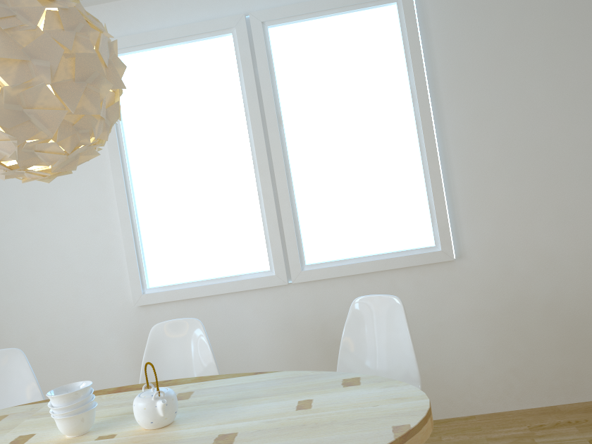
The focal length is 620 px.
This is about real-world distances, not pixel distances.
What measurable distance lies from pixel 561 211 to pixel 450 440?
139 cm

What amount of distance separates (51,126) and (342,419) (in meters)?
1.21

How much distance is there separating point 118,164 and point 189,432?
2.06 meters

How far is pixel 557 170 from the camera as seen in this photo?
3472mm

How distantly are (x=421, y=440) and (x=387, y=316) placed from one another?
104 cm

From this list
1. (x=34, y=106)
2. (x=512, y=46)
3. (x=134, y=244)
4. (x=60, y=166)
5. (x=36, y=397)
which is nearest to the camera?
(x=34, y=106)

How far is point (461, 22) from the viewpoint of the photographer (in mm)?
3467

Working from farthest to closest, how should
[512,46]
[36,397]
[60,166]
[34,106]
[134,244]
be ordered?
1. [134,244]
2. [512,46]
3. [36,397]
4. [60,166]
5. [34,106]

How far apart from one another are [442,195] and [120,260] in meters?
1.93

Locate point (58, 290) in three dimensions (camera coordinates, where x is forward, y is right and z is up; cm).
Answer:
(379, -144, -41)

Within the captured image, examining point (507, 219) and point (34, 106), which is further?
point (507, 219)

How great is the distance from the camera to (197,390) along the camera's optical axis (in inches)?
95.5

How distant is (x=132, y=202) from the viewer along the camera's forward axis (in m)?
3.68

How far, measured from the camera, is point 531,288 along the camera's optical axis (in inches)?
139

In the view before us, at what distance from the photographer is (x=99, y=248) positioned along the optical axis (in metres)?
3.75

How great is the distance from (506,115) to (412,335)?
4.45ft

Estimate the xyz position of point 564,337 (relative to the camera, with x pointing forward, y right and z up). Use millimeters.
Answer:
(3532, 1503, -648)

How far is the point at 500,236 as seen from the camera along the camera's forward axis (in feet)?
11.6

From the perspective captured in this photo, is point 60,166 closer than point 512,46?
Yes

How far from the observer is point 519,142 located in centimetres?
348

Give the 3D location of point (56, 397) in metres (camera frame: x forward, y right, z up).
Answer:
(2.08, -0.79, -0.58)

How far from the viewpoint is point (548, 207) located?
11.5 feet

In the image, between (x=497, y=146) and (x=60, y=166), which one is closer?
(x=60, y=166)
